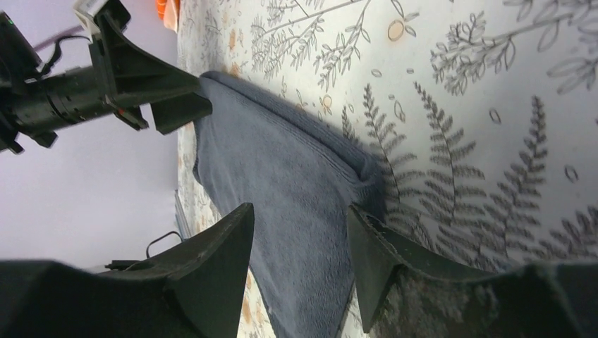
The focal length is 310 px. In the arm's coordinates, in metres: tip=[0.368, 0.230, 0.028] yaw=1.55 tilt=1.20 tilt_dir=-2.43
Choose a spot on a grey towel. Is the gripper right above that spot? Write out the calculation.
Grey towel: pixel (277, 163)
Where the gripper would land: (338, 203)
Offset right in the picture ≈ -0.069 m
Offset up in the picture ≈ 0.016 m
Picture right, in the arm's axes = (cos(yaw), sin(yaw)) = (cos(1.55), sin(1.55)) = (0.021, 1.000)
Picture up, in the arm's axes = (-sin(yaw), cos(yaw)) = (-1.000, 0.021)
Move = offset right × picture right + offset up × picture up = -0.069 × (0.021, 1.000) + 0.016 × (-1.000, 0.021) = (-0.017, -0.069) m
Target = tip + move = (0.368, 0.230) + (-0.017, -0.069) = (0.351, 0.161) m
Distance to move = √((-0.017)² + (-0.069)²) = 0.071 m
Lined up (within 0.02 m)? 0.071 ≥ 0.02, so no
